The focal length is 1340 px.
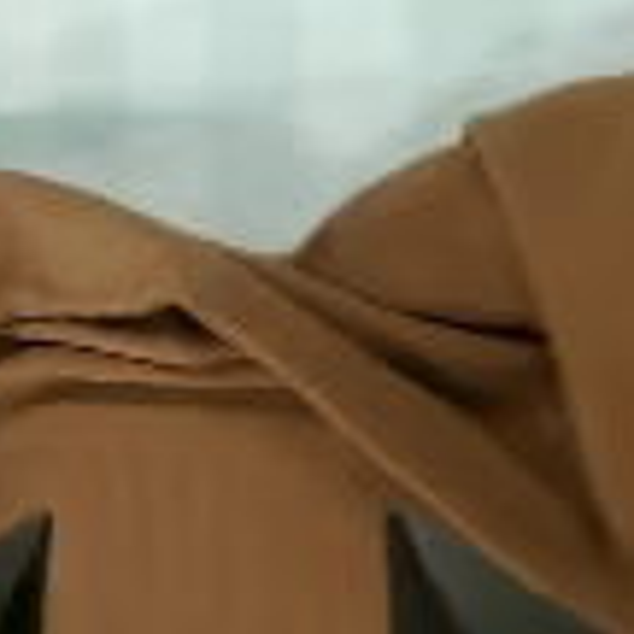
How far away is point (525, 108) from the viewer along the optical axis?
0.294 metres

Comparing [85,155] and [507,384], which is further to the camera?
[85,155]

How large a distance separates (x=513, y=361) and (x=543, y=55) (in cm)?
7.0

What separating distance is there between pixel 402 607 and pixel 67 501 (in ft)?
0.752

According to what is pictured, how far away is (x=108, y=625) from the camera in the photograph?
0.390 meters

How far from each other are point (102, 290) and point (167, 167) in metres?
0.061

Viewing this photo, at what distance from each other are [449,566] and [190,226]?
239 mm

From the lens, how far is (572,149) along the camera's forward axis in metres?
0.282

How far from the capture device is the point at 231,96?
382 mm

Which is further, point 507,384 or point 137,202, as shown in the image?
point 137,202

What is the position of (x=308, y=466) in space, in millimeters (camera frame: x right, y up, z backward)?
(-2, -38, -345)

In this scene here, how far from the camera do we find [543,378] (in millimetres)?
301

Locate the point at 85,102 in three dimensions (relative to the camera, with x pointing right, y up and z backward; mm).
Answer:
(-75, 70, -431)

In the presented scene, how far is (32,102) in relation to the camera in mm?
452

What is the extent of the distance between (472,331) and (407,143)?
0.057 m

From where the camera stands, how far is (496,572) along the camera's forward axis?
0.173m

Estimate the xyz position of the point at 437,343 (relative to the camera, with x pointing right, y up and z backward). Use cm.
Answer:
(2.7, -0.6, -30.9)

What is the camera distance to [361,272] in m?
0.328

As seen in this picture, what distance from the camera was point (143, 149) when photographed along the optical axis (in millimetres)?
410

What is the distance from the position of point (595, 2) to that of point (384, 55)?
6.1 centimetres
